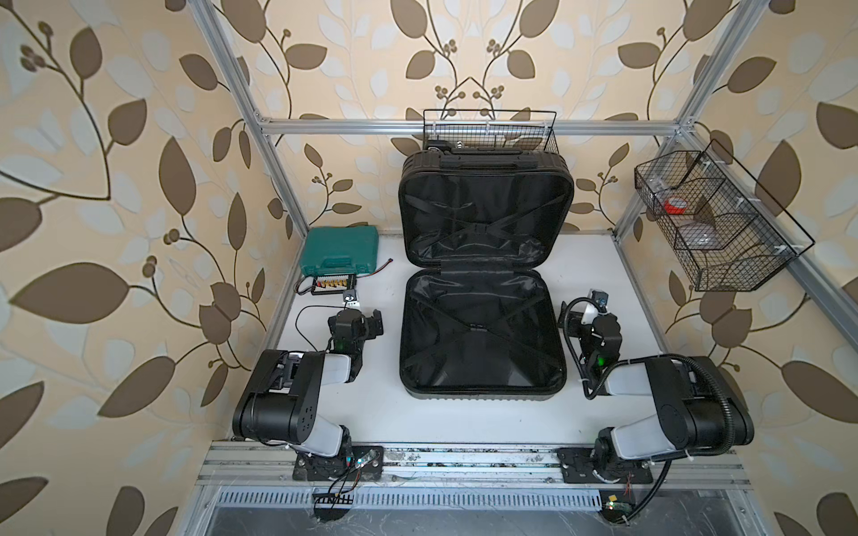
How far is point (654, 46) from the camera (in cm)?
80.2
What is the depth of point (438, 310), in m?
0.920
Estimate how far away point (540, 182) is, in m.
0.861
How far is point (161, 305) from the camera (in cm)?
64.8
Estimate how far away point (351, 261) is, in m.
1.095
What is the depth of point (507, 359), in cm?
89.7
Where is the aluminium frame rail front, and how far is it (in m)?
(417, 478), 0.743 m
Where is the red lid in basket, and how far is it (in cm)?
(677, 206), 82.7 cm
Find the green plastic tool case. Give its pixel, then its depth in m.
(327, 250), 1.133 m
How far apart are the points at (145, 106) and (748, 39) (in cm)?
128.7
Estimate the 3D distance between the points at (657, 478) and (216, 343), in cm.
105.5
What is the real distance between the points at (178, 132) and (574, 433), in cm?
112.7
